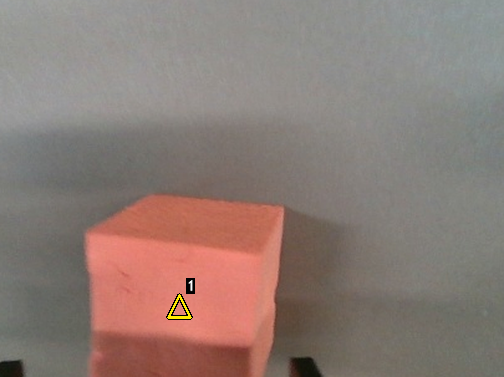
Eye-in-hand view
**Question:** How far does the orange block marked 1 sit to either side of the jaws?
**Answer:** Something like 0.8 cm right.

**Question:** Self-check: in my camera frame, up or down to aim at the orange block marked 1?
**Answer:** Up, in the camera frame.

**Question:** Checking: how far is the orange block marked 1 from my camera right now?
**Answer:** 14.8 cm or so.

